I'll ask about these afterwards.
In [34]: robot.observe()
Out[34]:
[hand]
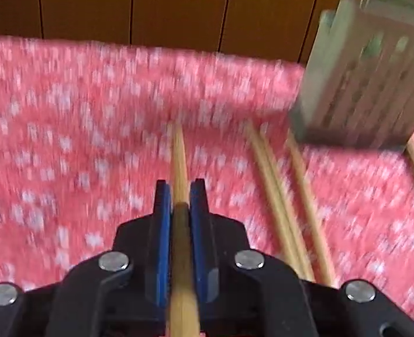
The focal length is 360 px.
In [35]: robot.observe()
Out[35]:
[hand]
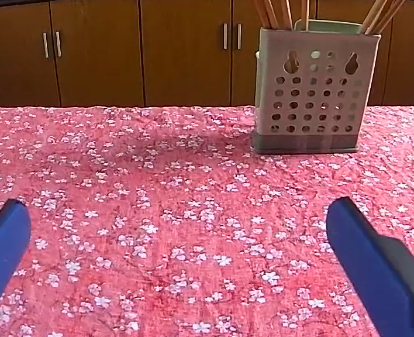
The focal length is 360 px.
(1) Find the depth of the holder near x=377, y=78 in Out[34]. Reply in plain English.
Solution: 26.2 cm, roughly.
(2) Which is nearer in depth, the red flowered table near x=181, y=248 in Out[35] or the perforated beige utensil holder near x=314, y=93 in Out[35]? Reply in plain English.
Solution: The nearer one is the red flowered table.
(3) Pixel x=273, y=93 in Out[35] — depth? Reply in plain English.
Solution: Around 36.1 cm.
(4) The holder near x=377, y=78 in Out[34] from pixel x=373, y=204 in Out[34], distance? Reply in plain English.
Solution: Best guess: 10.3 cm.
